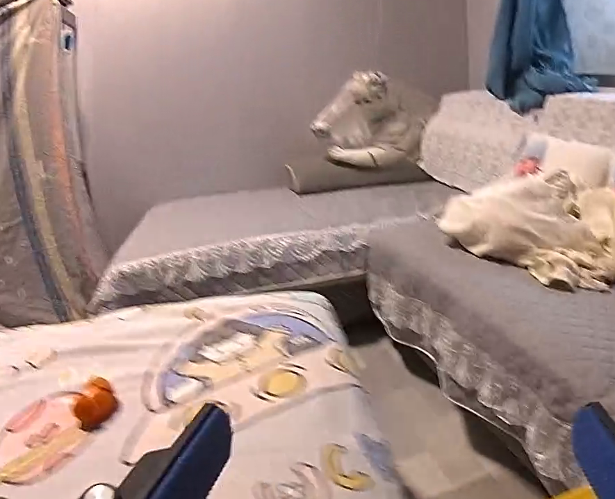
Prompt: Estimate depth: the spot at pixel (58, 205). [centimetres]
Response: 163.2 centimetres

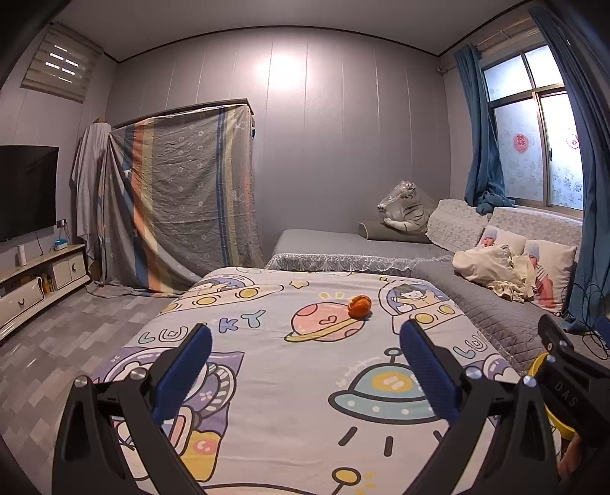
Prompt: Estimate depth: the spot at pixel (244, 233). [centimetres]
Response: 184.5 centimetres

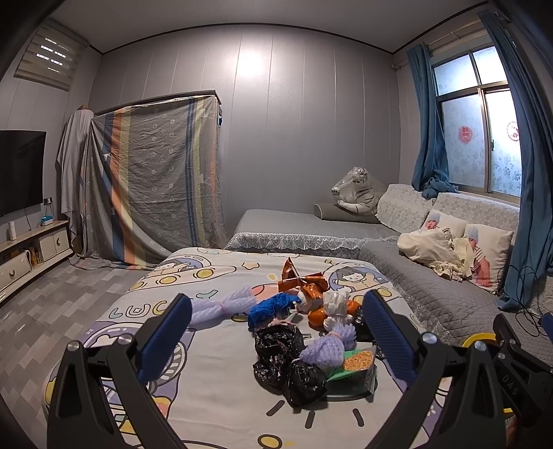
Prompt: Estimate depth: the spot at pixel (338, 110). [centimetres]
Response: 213.3 centimetres

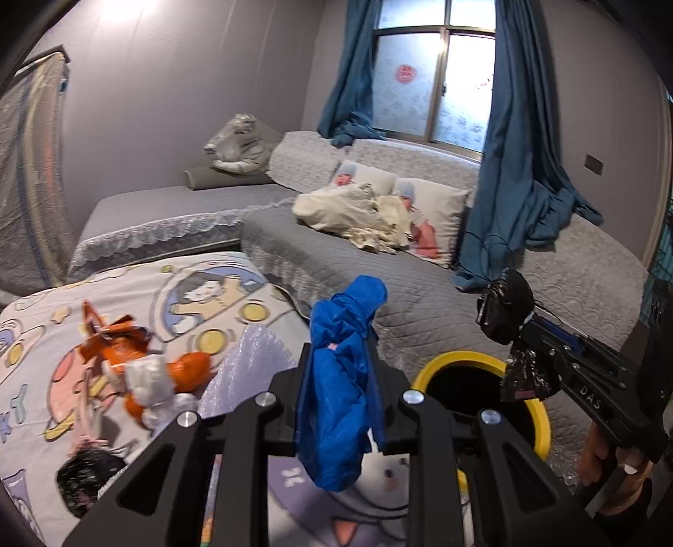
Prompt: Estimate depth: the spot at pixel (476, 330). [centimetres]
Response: 66.1 centimetres

